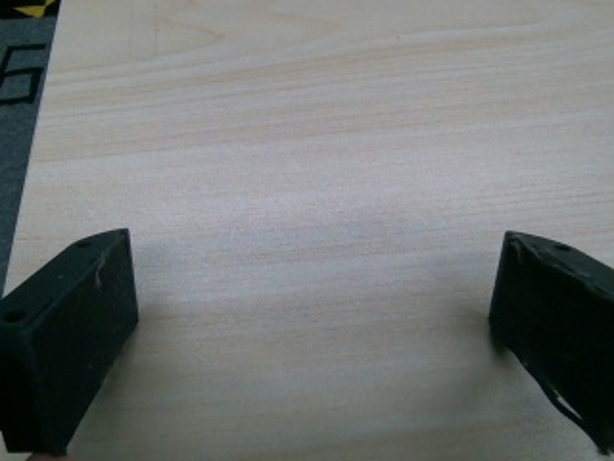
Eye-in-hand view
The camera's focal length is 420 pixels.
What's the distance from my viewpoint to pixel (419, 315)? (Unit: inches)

4.0

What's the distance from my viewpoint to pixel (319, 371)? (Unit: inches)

3.8

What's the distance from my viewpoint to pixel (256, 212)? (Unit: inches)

4.5

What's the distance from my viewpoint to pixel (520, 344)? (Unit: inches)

3.3

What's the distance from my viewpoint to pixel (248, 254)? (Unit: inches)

4.2

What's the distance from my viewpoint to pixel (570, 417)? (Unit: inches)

3.3

